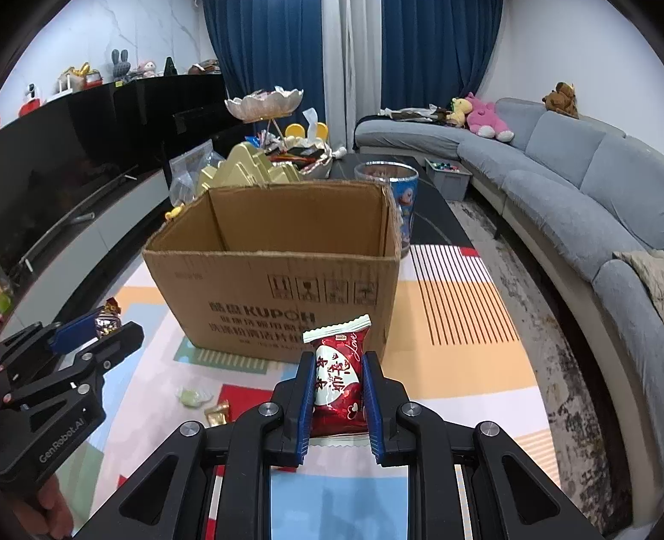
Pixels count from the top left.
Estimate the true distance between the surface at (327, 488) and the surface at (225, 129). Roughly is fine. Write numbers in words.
Two thousand three hundred ninety-nine millimetres.
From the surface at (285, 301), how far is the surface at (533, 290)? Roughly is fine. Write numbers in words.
One thousand one hundred thirty millimetres.
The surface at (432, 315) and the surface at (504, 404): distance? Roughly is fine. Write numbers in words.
One hundred fifty-one millimetres.
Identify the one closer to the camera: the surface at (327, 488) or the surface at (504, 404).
The surface at (327, 488).
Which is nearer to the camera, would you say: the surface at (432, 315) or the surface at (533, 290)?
The surface at (432, 315).
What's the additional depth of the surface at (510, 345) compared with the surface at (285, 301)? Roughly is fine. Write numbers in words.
Sixty-five millimetres.
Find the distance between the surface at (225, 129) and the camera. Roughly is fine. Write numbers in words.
One thousand eight hundred ninety-five millimetres.
